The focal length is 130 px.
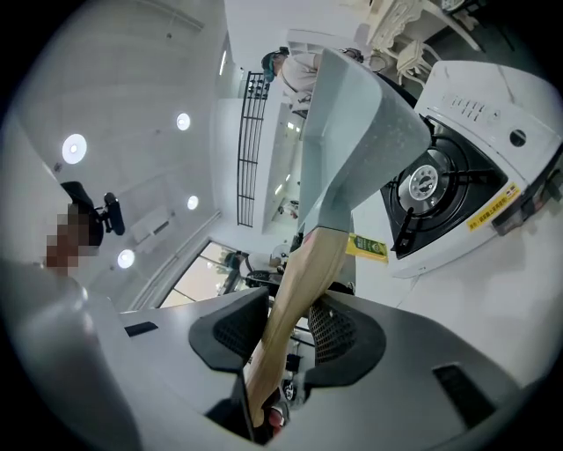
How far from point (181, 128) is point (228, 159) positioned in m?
1.982

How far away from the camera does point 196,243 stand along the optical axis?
4820 mm

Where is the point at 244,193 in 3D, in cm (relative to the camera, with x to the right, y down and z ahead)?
(-167.9, -126.4, 520.5)

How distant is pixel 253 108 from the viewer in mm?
3498

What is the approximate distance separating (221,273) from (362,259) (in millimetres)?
5173

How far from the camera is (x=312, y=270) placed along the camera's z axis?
0.071m

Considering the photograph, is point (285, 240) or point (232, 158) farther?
point (285, 240)

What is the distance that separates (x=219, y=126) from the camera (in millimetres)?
3902

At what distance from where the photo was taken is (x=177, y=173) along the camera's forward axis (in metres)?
3.606

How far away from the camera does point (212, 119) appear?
3.767m

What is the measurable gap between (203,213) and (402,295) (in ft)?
20.851

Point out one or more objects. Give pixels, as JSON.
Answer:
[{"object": "black burner", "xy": [427, 185]}]

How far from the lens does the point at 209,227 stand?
18.217 ft

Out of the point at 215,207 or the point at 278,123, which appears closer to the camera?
the point at 278,123

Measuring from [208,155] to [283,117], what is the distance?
3160 millimetres

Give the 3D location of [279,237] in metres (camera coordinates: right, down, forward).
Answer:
(-0.314, 0.591, 5.995)

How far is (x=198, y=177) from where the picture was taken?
14.550ft

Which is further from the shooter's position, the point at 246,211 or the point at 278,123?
the point at 246,211
